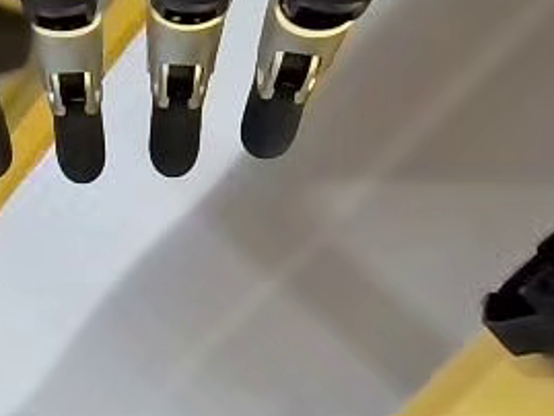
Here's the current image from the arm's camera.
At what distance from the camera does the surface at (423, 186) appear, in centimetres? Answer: 80.8 cm.
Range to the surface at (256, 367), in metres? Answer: 0.808 m.
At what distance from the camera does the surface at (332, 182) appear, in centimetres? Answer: 81.5 cm.
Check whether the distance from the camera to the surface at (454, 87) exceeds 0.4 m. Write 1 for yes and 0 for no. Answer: 1
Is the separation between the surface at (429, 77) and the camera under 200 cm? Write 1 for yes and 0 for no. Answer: 1
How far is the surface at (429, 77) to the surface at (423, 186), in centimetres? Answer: 12.2 cm.
